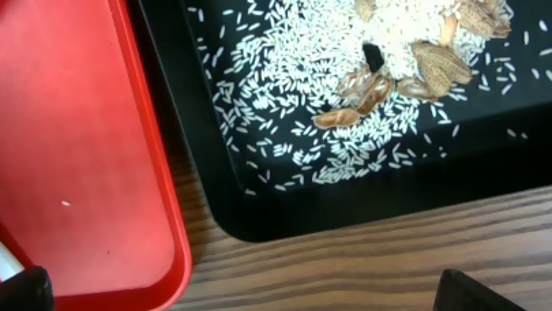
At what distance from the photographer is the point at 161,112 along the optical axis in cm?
26.7

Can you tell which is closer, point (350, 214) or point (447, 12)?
point (447, 12)

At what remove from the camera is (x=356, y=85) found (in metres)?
0.251

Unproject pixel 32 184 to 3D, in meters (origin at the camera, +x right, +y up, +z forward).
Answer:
(-0.166, -0.020, 0.289)

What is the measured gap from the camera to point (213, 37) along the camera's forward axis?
0.249 metres

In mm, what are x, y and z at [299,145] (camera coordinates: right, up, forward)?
(13, 7, 269)

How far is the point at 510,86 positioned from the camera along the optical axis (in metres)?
0.251

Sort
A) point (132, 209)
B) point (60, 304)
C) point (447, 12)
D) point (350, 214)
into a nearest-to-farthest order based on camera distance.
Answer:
point (447, 12) < point (350, 214) < point (132, 209) < point (60, 304)

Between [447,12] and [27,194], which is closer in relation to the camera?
[447,12]

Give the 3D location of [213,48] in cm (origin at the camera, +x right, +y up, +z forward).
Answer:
(-3.7, 6.2, 25.1)

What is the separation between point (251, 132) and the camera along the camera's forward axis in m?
0.268

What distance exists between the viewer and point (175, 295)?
0.956 feet

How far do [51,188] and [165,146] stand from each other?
9.4cm

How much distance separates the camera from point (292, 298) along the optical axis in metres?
0.310

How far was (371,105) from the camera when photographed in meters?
0.253

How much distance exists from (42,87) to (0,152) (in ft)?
0.189

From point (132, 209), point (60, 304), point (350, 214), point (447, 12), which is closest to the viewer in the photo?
point (447, 12)

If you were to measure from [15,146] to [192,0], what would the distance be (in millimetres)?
154

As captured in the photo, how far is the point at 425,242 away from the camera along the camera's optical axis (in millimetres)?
290

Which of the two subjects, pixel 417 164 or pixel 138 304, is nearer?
pixel 417 164

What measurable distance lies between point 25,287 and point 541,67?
262 mm

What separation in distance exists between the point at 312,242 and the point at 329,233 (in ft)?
0.040

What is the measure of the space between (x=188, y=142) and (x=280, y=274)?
0.121 metres
